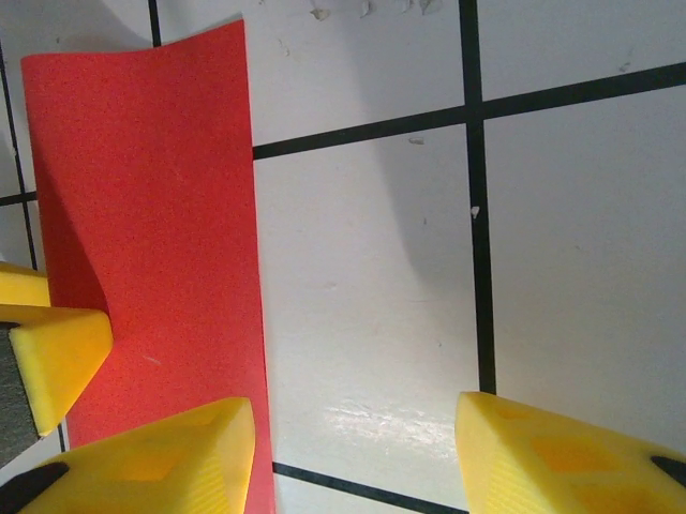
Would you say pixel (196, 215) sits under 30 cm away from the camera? yes
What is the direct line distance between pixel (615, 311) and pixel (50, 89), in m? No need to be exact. My estimate is 0.20 m.
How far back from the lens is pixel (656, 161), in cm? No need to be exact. Roughly 8 cm.
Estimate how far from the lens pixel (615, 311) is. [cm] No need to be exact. 9 cm, roughly.
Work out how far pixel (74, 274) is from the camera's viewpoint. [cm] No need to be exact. I'd estimate 17 cm.
